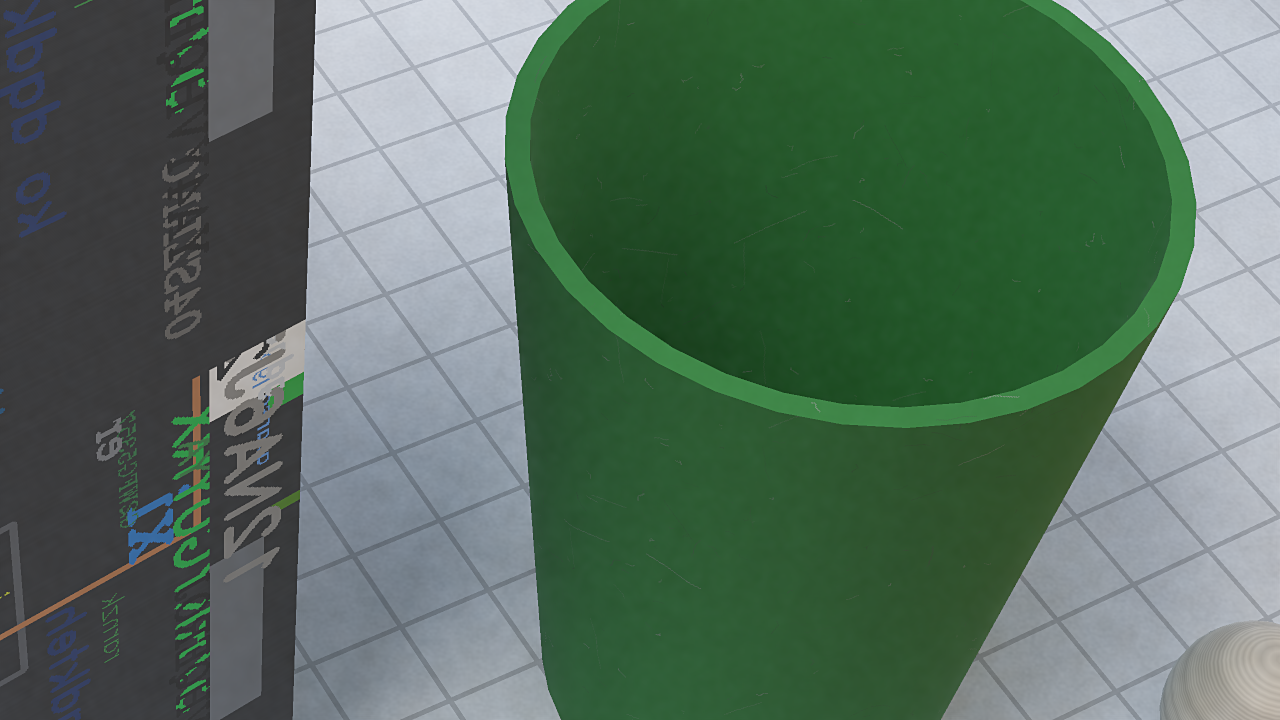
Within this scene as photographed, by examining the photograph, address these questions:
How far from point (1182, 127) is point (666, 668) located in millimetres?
179

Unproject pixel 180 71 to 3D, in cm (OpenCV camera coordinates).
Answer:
(-4.6, -2.9, 30.6)

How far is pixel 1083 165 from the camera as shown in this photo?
395mm

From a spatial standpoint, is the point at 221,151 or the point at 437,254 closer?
the point at 221,151

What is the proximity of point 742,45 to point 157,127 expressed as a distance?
11.5cm

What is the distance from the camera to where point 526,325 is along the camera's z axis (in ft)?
1.229

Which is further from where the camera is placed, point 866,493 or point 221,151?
point 866,493

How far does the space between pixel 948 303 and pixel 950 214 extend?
0.014m

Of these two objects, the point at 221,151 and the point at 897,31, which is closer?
the point at 221,151

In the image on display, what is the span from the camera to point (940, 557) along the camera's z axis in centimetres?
37.1

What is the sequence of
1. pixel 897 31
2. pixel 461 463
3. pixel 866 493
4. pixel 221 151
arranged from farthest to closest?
pixel 461 463 → pixel 897 31 → pixel 866 493 → pixel 221 151

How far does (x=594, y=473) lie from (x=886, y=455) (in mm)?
43

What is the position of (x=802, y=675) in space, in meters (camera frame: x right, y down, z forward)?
(0.021, 0.040, 0.391)

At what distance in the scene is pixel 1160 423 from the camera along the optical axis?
485 millimetres

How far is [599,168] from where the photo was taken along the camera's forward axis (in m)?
0.402

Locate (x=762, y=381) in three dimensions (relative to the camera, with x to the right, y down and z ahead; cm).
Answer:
(1.8, 0.3, 44.5)

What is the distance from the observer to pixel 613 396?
358 millimetres

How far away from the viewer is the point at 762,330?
439mm

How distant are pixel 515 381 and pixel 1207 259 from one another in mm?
120

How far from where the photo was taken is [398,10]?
529 mm

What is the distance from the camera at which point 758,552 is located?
1.205 ft

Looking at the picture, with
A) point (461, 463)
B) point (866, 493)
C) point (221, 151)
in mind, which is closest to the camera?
point (221, 151)

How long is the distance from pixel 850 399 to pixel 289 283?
4.86 inches
